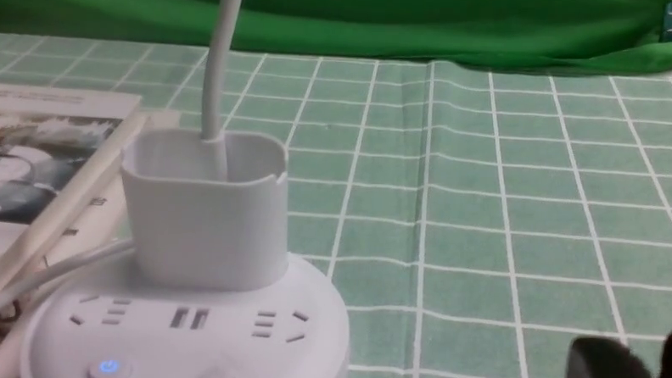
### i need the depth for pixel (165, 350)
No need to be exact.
Roughly 32 cm

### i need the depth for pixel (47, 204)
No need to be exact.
Roughly 39 cm

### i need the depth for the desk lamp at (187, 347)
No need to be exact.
Roughly 32 cm

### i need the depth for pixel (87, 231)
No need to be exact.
Roughly 43 cm

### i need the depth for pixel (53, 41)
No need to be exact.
Roughly 66 cm

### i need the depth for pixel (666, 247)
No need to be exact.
Roughly 43 cm

